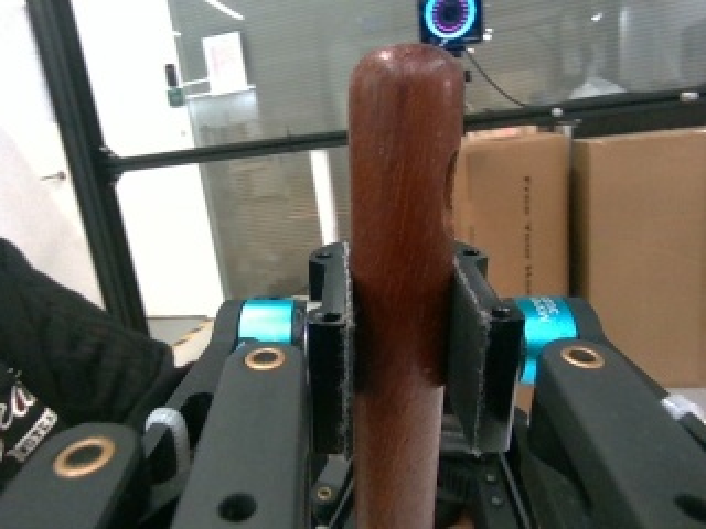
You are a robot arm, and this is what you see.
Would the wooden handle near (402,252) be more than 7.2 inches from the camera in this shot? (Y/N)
N
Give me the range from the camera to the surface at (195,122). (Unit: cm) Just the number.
277.1
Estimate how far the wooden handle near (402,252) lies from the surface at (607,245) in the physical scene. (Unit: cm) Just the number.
176.5
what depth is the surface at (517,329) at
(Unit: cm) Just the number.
8.0
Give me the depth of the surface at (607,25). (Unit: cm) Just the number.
235.7
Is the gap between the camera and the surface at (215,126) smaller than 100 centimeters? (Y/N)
N
